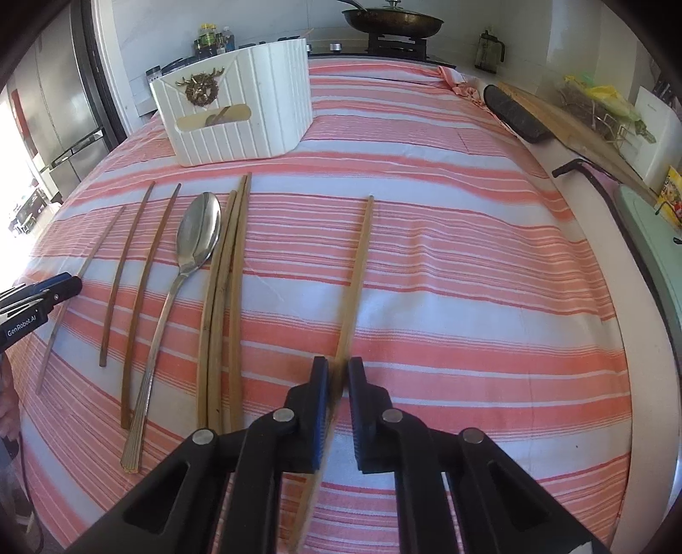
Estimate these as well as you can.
Looking through the camera, the surface at (351, 436) is about 11 cm away.
The depth gap between the surface at (362, 308) and the farther surface at (263, 211) is 5 cm.
The photo places the surface at (379, 313) at a depth of 14 cm.
The segment joining the surface at (362, 308) and the surface at (351, 436) has a length of 7 cm.
Subtracting the depth of the surface at (352, 317) from that of the surface at (355, 241) gives 3 cm.
